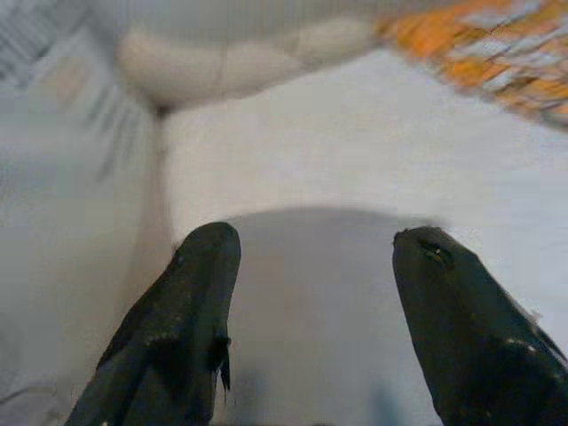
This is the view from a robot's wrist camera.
- Which is nearer in depth, the spot at (506,80) or the spot at (294,50)?
[A] the spot at (294,50) [B] the spot at (506,80)
- [B]
- So how far away from us is the spot at (435,69) in this picture?
[A] 544 mm [B] 852 mm
- [B]
- Work out how far the spot at (271,59) is from the spot at (294,50).
[A] 49 mm [B] 30 mm [C] 80 mm [D] 18 mm
- [C]
- What's the range from the camera to the spot at (74,42)?
[A] 275 mm [B] 561 mm
- [B]
- Find the depth of the spot at (240,191).
[A] 2034 mm [B] 1094 mm [C] 3780 mm [D] 589 mm
- [D]
